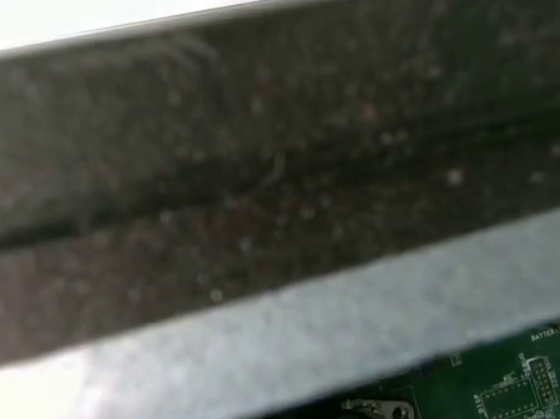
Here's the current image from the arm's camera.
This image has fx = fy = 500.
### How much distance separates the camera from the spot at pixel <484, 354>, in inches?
Estimated at 7.0 in.

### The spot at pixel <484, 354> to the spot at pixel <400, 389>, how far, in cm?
Looks like 3.4 cm.

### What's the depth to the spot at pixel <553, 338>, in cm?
18.4 cm from the camera.

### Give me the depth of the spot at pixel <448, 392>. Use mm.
175 mm.

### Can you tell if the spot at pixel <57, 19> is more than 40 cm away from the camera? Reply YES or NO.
NO

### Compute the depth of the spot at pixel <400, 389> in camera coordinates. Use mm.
172 mm.

